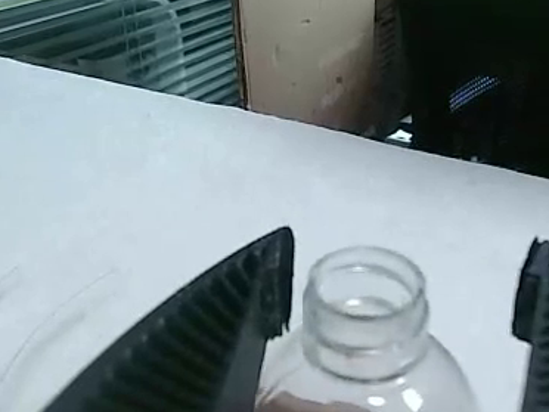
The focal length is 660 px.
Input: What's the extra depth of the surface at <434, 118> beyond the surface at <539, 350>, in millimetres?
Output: ~439 mm
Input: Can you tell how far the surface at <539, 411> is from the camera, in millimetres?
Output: ~90 mm
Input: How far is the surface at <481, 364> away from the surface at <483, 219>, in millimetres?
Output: ~116 mm
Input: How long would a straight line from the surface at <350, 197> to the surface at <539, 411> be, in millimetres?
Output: ~295 mm
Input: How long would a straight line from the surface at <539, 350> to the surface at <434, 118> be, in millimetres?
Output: ~459 mm
